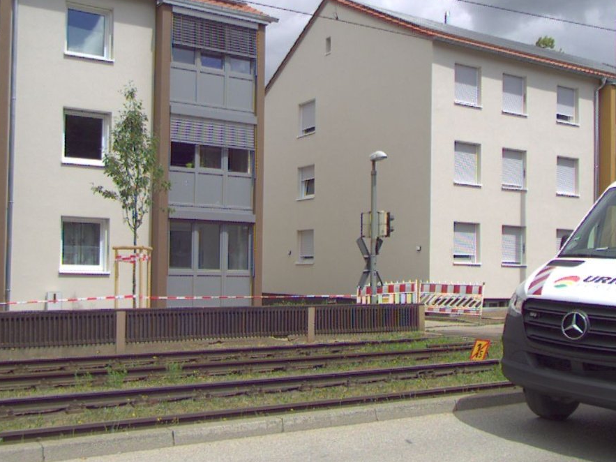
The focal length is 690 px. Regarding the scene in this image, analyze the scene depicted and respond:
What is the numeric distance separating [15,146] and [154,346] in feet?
25.3

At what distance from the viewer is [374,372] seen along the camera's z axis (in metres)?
9.56

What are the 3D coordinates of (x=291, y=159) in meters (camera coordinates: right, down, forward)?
(-0.76, -2.99, 30.19)

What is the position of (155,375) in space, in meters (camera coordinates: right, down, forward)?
(-2.01, 1.82, 8.85)

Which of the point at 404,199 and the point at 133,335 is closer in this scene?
the point at 133,335

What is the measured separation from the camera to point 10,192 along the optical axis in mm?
15746

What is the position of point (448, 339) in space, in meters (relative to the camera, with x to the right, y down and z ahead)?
(2.55, 1.94, 13.12)

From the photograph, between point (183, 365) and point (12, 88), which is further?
point (12, 88)

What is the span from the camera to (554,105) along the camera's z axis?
27.8 metres

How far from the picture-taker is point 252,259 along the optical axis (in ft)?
62.4

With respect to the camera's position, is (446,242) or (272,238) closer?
(446,242)

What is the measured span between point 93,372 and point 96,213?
9.18m

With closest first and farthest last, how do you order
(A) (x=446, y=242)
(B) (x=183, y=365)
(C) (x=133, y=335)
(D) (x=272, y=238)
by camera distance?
(B) (x=183, y=365)
(C) (x=133, y=335)
(A) (x=446, y=242)
(D) (x=272, y=238)

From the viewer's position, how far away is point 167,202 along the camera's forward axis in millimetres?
17695

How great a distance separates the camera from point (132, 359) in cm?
1036

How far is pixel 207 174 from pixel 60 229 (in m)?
4.14

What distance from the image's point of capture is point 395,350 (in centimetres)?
1177

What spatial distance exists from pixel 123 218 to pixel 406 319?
24.6 feet

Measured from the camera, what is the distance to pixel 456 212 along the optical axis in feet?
79.9

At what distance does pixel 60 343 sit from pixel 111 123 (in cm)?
545

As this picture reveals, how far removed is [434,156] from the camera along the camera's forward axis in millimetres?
23867

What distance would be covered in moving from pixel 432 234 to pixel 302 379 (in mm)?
15544

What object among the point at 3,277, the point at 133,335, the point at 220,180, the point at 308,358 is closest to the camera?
the point at 308,358
